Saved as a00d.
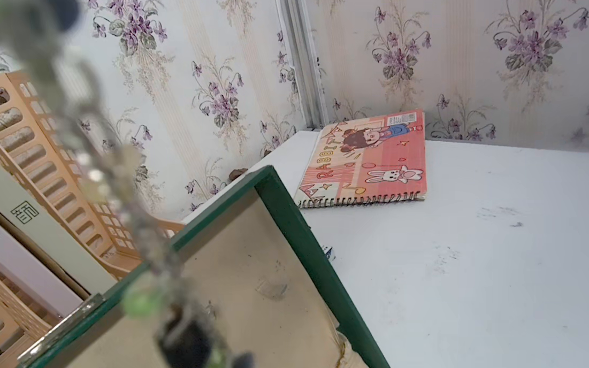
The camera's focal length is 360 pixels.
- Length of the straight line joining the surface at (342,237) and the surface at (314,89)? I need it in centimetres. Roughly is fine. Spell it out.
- Forty-six centimetres.
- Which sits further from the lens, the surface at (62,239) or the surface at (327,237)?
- The surface at (327,237).
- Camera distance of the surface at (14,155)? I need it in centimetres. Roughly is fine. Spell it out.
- Forty-five centimetres.
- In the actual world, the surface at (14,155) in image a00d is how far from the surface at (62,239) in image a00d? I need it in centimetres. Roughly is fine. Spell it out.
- Twenty-seven centimetres.
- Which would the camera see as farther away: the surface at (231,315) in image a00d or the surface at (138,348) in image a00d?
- The surface at (231,315) in image a00d.
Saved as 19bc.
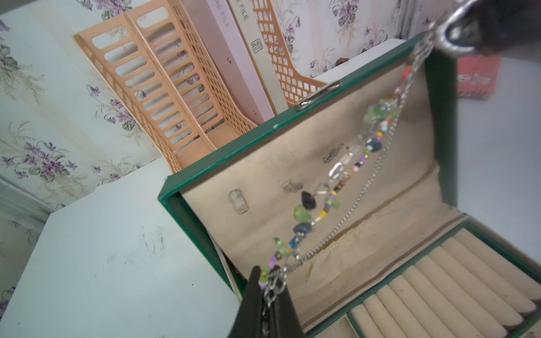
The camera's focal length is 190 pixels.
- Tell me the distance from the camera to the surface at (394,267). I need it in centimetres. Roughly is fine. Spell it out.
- Eighteen centimetres.
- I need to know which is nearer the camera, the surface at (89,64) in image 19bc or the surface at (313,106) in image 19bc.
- The surface at (313,106) in image 19bc.
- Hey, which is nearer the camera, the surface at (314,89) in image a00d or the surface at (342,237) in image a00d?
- The surface at (342,237) in image a00d.
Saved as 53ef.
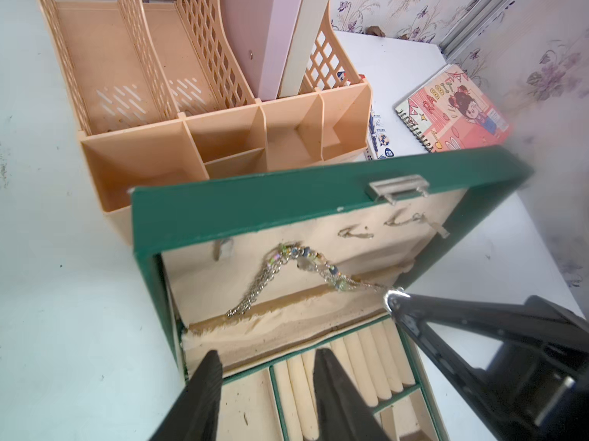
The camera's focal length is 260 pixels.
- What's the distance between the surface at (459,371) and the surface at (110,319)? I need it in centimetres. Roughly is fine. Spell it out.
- Twenty-eight centimetres.
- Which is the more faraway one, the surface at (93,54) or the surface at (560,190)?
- The surface at (560,190).
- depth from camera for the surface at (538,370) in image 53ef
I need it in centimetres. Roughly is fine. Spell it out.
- Fourteen centimetres.
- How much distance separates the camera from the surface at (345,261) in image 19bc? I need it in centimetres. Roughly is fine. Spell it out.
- Nineteen centimetres.
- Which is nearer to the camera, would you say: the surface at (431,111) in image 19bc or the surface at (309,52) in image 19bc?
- The surface at (431,111) in image 19bc.
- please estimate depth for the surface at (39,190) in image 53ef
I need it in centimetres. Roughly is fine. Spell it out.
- Twenty-four centimetres.
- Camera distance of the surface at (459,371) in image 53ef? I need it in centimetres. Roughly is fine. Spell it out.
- Sixteen centimetres.
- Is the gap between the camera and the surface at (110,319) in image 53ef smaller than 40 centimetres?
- Yes.
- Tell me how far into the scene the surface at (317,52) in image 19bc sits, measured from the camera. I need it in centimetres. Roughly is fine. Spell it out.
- Fifty-eight centimetres.
